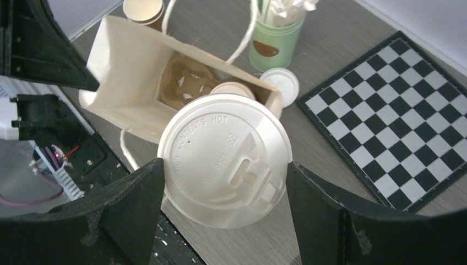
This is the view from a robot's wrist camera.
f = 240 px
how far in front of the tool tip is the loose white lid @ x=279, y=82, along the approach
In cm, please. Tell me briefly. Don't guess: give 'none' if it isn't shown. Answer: About 35.7 cm along the axis.
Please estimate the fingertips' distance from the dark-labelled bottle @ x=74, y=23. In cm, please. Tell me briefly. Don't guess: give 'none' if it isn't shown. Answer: none
